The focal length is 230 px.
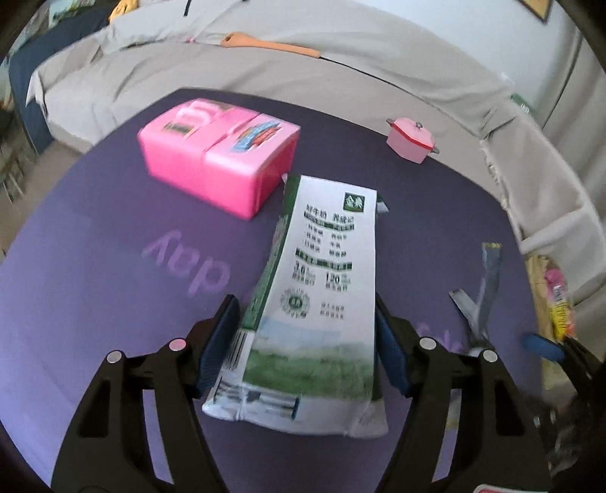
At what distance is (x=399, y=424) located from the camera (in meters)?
0.098

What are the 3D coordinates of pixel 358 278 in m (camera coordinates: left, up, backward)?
(-0.028, -0.018, -0.110)

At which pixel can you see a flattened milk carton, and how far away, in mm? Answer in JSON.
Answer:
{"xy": [321, 296], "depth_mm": 102}

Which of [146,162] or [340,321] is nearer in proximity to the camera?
[340,321]

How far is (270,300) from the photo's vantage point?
3.94 inches

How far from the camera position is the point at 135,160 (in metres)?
0.173

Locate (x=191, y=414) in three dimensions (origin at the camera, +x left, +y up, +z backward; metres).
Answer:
(0.029, -0.046, -0.044)

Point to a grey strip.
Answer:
(488, 273)

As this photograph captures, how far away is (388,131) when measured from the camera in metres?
0.380

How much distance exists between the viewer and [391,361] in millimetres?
77

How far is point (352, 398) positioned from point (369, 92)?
2.015 ft

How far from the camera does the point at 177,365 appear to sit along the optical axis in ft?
0.204

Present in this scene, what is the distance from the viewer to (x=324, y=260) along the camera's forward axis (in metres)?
0.116

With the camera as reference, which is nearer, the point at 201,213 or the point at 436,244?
the point at 201,213

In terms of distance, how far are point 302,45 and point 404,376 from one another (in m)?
0.963

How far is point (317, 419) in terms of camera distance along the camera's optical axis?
0.072m

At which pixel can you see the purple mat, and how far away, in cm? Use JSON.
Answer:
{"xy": [113, 266], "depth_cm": 11.6}

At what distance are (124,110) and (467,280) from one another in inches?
29.47

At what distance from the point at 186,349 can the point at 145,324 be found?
5.9 centimetres

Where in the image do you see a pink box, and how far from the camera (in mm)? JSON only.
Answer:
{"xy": [220, 160], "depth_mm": 130}

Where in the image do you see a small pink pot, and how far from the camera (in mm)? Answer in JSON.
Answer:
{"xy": [411, 139], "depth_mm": 250}

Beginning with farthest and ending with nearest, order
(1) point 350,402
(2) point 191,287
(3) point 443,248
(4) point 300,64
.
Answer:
(4) point 300,64 > (3) point 443,248 > (2) point 191,287 > (1) point 350,402
